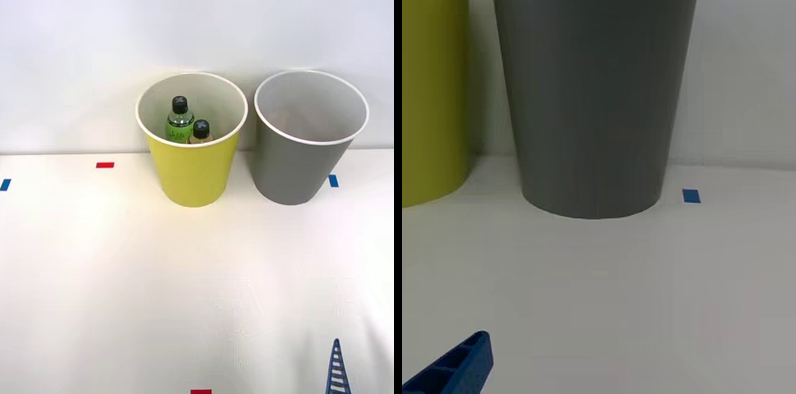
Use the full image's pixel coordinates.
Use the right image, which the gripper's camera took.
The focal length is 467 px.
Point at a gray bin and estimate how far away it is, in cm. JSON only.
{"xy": [594, 84], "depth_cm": 40.3}
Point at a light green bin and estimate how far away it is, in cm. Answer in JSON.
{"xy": [423, 80], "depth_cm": 41.8}
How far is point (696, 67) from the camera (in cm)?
58.9
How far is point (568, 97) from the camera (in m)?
0.408
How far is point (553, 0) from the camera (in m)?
0.366
